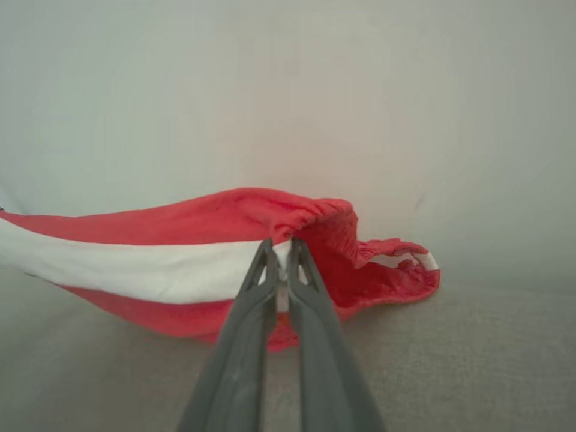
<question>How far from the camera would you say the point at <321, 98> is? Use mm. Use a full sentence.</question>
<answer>The point at <321, 98> appears at a camera distance of 275 millimeters.</answer>
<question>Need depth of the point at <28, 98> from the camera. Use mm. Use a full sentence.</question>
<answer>Relative to the camera, the point at <28, 98> sits at a depth of 487 millimeters.</answer>
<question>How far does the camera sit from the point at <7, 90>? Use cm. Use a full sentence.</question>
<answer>The estimated depth of the point at <7, 90> from the camera is 50.2 centimeters.</answer>
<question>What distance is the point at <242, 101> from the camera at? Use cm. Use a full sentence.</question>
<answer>In camera coordinates, the point at <242, 101> has a depth of 31.3 centimeters.</answer>
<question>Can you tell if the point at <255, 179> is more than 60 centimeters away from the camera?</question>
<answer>nope</answer>
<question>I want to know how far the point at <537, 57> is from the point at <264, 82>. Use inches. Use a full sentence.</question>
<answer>The direct distance between the point at <537, 57> and the point at <264, 82> works out to 8.6 inches.</answer>
